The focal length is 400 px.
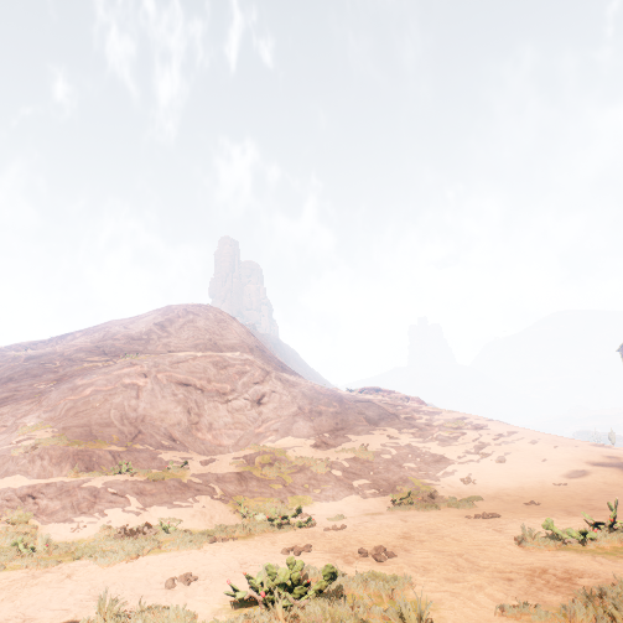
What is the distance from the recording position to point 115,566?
712cm

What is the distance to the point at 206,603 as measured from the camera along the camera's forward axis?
4.73 m

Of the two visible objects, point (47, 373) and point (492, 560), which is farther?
point (47, 373)

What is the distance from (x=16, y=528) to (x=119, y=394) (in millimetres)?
11476

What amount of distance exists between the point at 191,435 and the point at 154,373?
559cm

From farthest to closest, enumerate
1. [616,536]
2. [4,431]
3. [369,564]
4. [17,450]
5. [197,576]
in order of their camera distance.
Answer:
[4,431], [17,450], [616,536], [369,564], [197,576]

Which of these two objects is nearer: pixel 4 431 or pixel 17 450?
pixel 17 450

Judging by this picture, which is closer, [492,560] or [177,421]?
[492,560]

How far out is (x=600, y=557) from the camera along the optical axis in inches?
239

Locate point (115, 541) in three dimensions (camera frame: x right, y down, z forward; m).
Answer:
(-5.02, 5.94, 9.28)

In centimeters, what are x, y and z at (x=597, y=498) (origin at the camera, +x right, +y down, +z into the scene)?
(888, 596, 1267)

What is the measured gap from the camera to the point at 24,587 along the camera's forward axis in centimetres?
595

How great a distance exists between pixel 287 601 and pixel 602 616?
120 inches

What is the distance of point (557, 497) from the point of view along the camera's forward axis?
13.3 metres

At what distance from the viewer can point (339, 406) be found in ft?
83.3

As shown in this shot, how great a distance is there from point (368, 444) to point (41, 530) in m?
14.5

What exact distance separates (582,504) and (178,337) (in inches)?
1378

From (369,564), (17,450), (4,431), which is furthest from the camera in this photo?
(4,431)

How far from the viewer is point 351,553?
7.24 metres

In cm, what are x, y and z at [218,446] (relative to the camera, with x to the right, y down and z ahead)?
(-536, 786, 2167)

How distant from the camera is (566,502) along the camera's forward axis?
497 inches

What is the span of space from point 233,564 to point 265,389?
65.7 ft

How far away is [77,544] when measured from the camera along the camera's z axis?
9.42m
